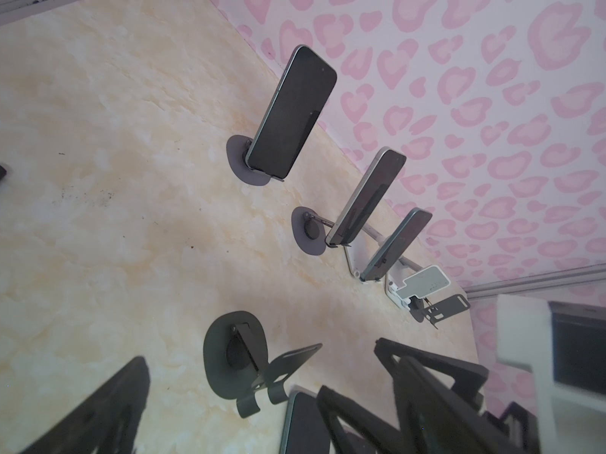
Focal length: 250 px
1. distance the point at x=178, y=106 and the point at x=252, y=226
Options: 0.13 m | 0.19 m
0.19 m
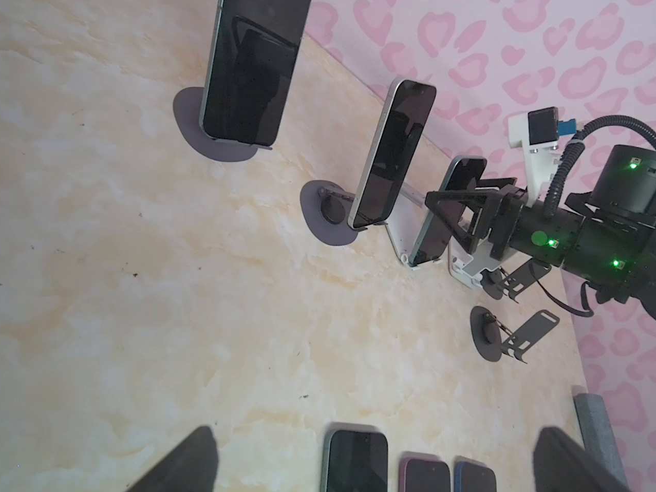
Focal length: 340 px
2. distance the point at x=620, y=81 and the point at x=339, y=330
Options: 0.34 m | 0.61 m | 0.19 m | 0.11 m
0.61 m
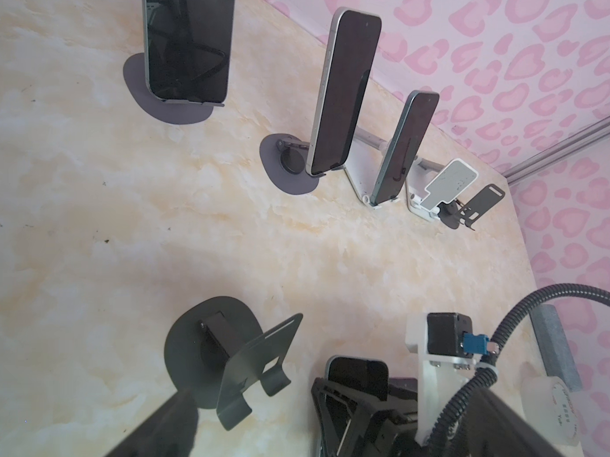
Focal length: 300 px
3. distance the point at x=126, y=370 and the point at x=559, y=265
Options: 0.52 m | 0.89 m
0.89 m
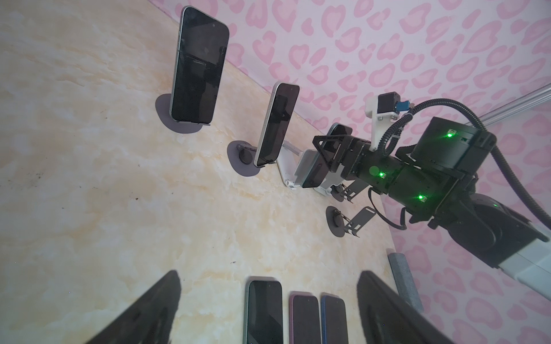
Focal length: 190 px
4. distance the point at x=262, y=26 and the point at x=263, y=328
Options: 1.09 m | 0.61 m | 1.95 m | 3.48 m
0.61 m
